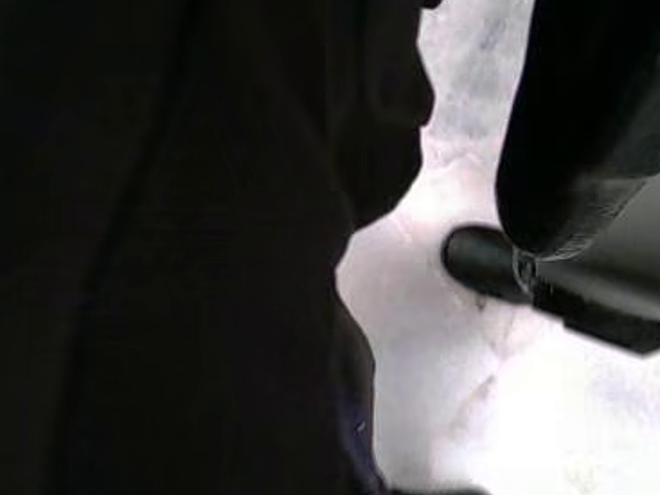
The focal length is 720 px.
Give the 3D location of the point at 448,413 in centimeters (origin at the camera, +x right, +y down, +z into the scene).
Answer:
(11.2, 15.8, 67.8)

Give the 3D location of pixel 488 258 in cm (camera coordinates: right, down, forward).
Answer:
(14.3, 1.1, 65.4)

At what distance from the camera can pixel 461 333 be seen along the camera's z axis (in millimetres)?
691

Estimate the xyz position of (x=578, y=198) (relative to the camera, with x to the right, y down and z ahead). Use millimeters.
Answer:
(30, -6, 88)

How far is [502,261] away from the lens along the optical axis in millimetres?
645

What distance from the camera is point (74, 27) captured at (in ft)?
0.217

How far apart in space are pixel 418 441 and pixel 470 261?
17.7cm

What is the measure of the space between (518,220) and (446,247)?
593 millimetres

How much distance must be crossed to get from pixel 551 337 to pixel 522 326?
0.030 metres

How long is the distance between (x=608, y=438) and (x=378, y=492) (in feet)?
2.140

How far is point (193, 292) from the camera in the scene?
2.89 inches

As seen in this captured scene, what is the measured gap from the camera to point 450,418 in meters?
0.677

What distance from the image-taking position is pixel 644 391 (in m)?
0.691

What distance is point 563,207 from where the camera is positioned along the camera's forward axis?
92mm

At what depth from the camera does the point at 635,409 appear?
688 mm

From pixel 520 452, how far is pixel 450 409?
0.259ft

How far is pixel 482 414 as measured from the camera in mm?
679
